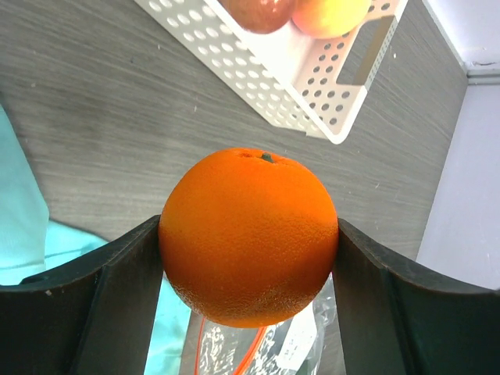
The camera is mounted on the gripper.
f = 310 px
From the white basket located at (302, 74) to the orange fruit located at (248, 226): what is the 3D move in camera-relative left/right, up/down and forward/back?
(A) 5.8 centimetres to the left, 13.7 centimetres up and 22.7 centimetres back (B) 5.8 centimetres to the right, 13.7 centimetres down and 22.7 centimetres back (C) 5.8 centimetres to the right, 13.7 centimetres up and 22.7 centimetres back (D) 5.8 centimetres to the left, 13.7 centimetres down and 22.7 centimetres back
D
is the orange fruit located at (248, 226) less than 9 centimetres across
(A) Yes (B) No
A
